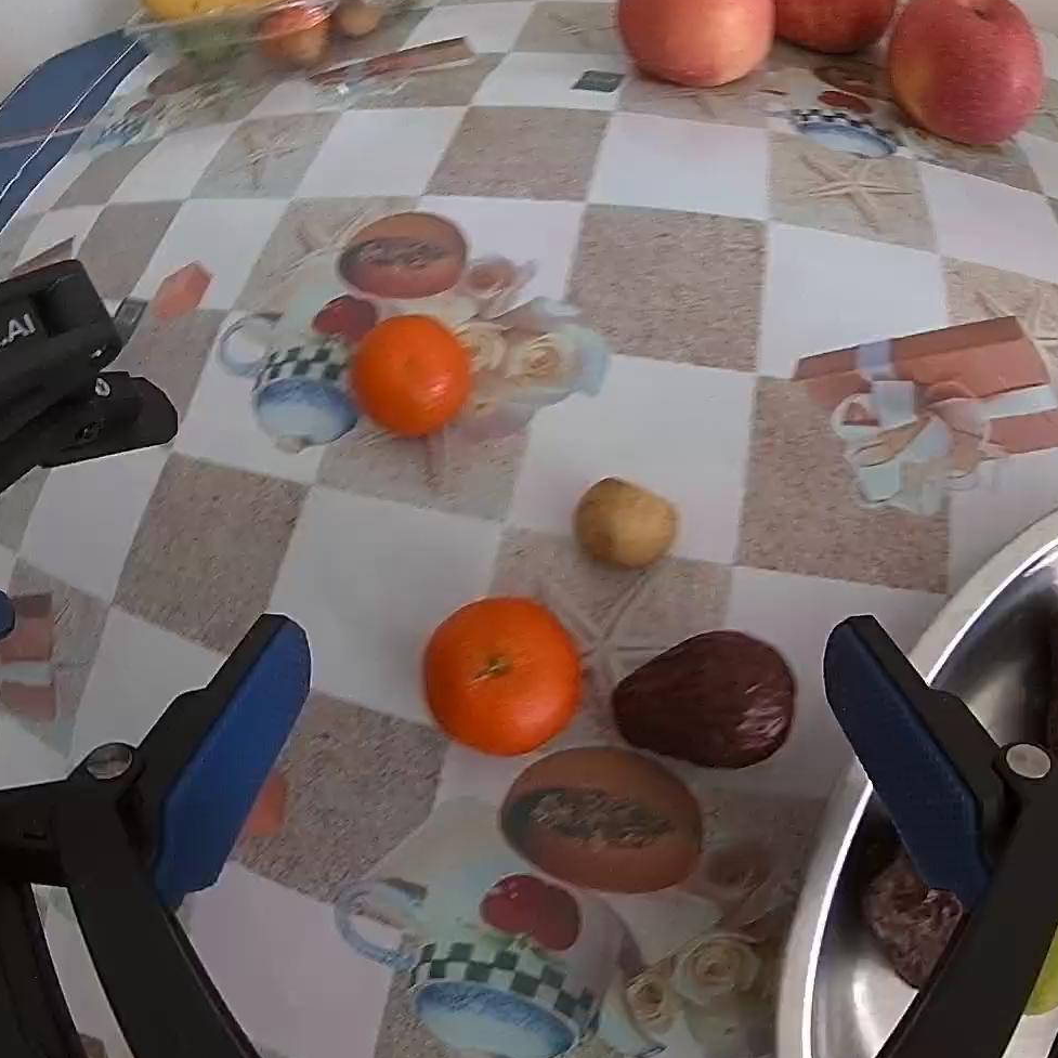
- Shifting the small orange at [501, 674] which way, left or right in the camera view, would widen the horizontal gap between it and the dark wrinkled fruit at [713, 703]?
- left
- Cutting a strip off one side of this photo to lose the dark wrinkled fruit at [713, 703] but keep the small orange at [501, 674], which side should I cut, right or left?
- right
